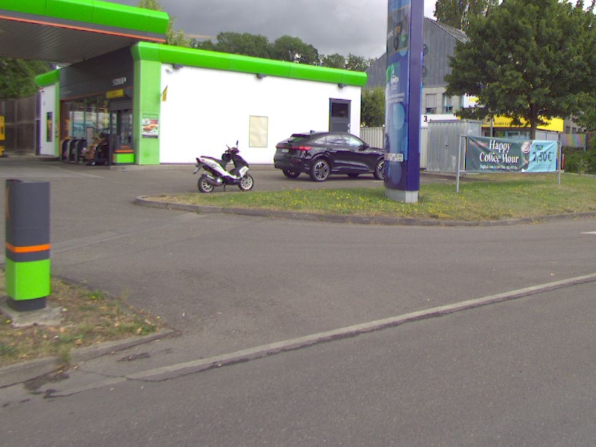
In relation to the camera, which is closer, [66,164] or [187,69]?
[187,69]

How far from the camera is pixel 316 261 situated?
26.8ft

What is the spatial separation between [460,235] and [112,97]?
16724 millimetres

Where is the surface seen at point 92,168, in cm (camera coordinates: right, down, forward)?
(-710, -189, 2152)

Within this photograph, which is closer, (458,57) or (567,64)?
(567,64)

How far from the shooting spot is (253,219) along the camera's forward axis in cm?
1145

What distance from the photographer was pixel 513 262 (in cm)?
867

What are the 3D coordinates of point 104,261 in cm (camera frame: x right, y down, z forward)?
(-234, 43, 766)

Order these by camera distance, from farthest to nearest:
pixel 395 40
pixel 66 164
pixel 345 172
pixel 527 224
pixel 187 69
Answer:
pixel 66 164
pixel 187 69
pixel 345 172
pixel 395 40
pixel 527 224

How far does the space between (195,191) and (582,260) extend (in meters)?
8.35

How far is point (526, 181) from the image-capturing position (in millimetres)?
18809

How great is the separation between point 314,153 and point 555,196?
7526mm

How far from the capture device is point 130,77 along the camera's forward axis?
71.1 feet

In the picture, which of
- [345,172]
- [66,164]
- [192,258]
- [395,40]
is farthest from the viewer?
[66,164]

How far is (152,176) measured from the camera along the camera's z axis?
61.1 feet

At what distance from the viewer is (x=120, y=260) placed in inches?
306

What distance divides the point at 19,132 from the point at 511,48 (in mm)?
29166

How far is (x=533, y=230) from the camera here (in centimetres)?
1210

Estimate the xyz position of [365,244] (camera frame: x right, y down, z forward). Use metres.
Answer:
(1.09, 0.31, 9.65)

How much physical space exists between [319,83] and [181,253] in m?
18.5

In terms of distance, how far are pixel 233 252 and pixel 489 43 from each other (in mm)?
17917

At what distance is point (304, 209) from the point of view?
12.2m

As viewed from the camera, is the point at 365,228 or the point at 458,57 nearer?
the point at 365,228
